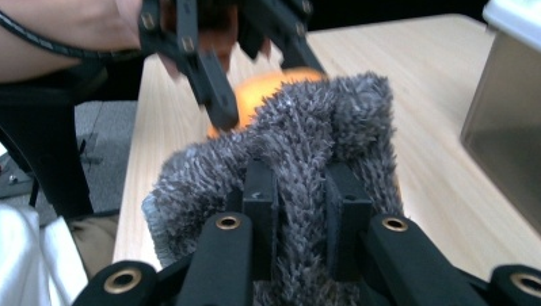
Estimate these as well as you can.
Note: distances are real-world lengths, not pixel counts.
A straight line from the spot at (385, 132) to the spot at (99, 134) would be 159.2 centimeters long.
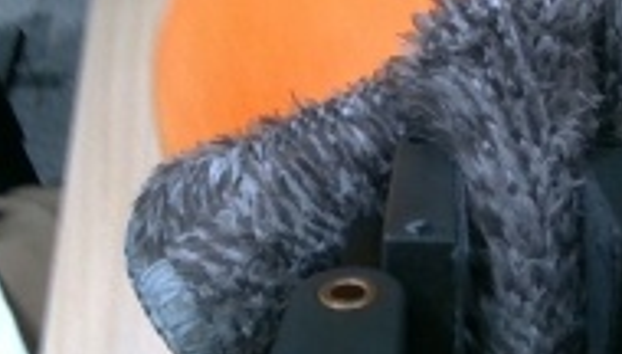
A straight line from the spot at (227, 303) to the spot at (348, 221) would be 1.6 centimeters long.
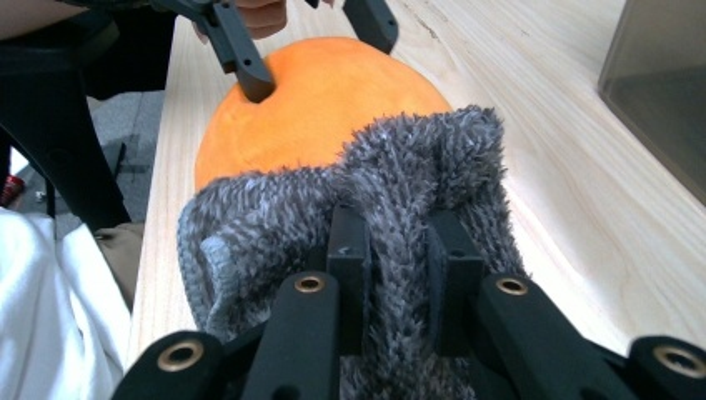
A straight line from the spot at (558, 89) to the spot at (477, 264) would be 27.5 centimeters long.
